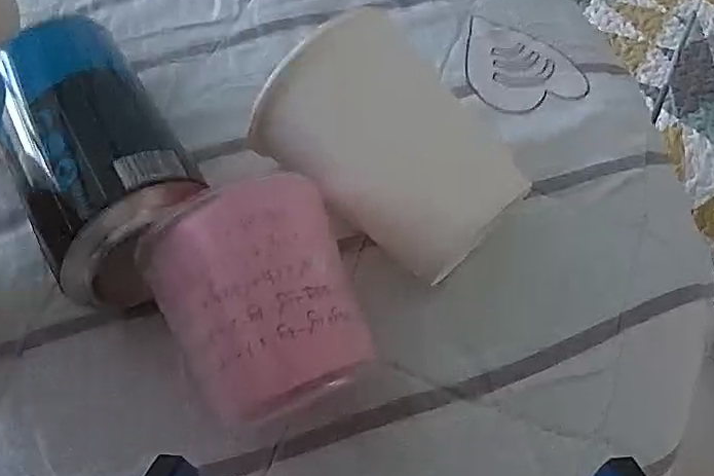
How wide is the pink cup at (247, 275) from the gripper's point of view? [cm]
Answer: I'd estimate 5.7 cm.
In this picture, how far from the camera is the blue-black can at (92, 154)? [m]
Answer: 0.188 m.
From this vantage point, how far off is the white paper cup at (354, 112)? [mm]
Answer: The camera is 205 mm from the white paper cup at (354, 112).
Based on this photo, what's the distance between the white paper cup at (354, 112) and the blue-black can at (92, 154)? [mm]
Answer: Best guess: 89 mm.
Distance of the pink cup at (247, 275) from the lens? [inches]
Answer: About 7.2 in from the camera.
